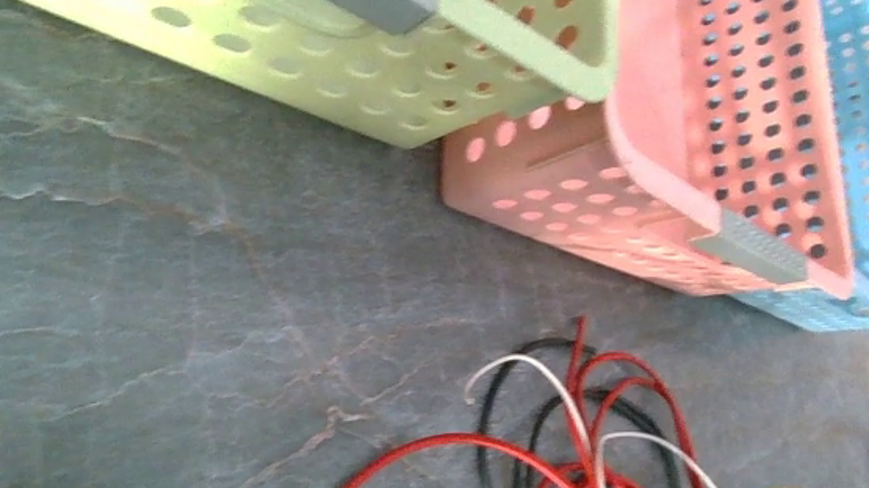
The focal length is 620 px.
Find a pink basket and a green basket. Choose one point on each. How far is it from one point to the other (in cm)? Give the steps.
Pink basket: at (689, 215), depth ≈ 19.2 cm
Green basket: at (462, 21), depth ≈ 12.8 cm
Gap across the image ≈ 7.6 cm
Depth gap = 19.2 - 12.8 = 6.4 cm
Distance = √(gap across the image² + depth gap²) = √(7.6² + 6.4²) = 9.9 cm
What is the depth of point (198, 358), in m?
0.162
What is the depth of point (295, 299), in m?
0.184
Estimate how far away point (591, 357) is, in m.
0.286
